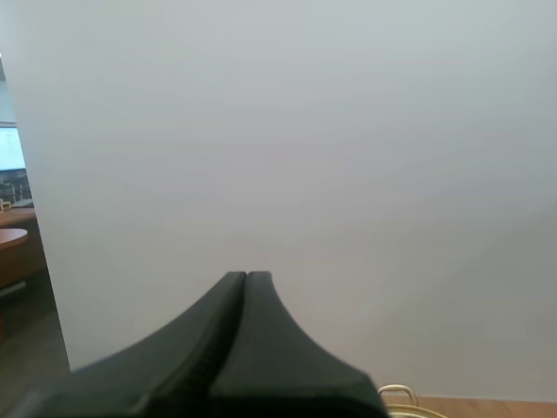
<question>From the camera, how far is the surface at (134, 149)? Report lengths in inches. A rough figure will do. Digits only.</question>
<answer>22</answer>
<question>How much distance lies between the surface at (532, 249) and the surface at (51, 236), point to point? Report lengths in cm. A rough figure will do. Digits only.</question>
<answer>73</answer>
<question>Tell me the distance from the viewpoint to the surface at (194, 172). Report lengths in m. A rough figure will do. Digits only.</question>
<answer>0.54</answer>
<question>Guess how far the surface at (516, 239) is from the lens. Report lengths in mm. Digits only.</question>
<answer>500</answer>
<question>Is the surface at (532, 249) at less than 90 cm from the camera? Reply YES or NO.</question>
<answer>YES</answer>
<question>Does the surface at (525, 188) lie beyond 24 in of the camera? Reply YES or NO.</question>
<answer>NO</answer>
